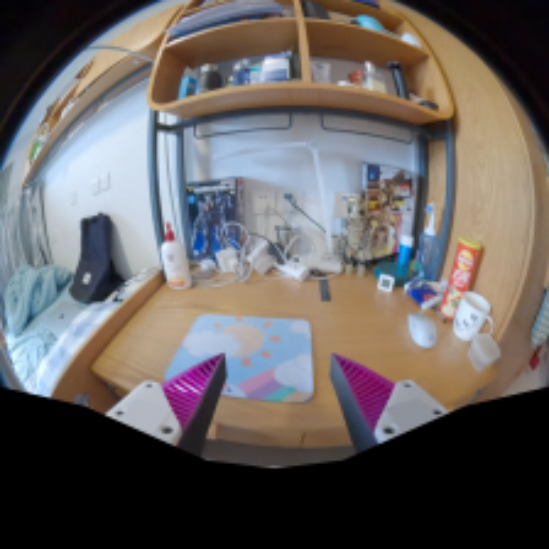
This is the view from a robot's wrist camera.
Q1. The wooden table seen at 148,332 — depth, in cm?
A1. About 42.6 centimeters from the camera.

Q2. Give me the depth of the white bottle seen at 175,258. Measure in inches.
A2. The camera is 21.9 inches from the white bottle seen at 175,258.

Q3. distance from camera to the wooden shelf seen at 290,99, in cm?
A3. Maybe 41.6 centimeters.

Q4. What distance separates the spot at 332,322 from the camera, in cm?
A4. 45.7 centimeters, roughly.

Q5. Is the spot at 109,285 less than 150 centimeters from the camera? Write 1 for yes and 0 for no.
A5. 1

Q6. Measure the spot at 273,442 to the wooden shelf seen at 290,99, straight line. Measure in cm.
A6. They're about 71.1 centimeters apart.

